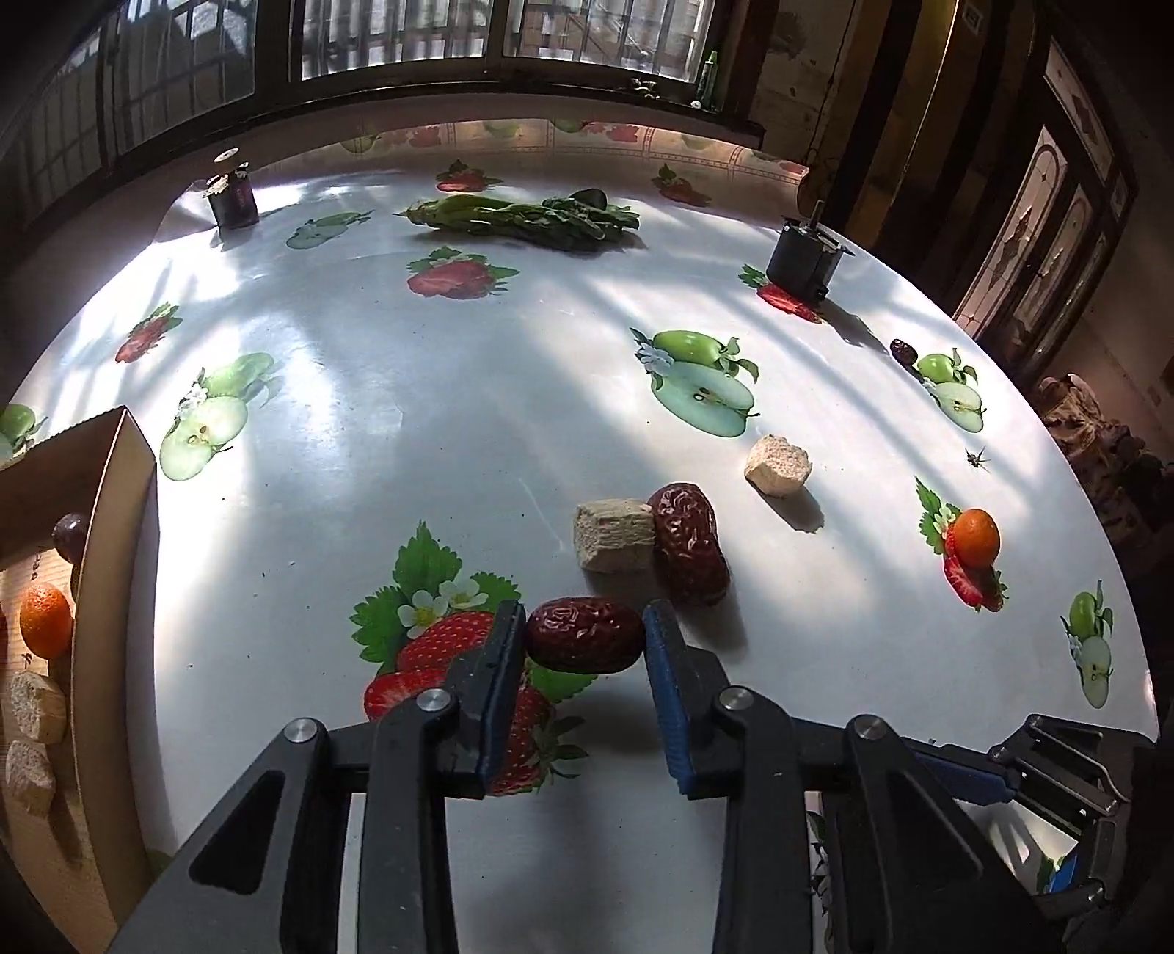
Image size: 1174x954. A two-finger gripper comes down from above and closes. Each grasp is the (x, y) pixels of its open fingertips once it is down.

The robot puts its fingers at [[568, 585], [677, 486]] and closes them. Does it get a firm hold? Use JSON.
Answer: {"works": true}

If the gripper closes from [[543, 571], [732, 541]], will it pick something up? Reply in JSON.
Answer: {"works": true}

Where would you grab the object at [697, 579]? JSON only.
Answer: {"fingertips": [[552, 508], [745, 612]]}

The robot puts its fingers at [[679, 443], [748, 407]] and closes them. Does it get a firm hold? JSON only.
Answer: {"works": false, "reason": "misses"}

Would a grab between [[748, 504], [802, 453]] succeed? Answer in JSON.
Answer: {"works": true}

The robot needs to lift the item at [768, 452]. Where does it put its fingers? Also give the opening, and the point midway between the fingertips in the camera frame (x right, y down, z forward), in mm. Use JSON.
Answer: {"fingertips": [[729, 443], [814, 506]], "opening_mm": 50, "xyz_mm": [86, -9, 195]}

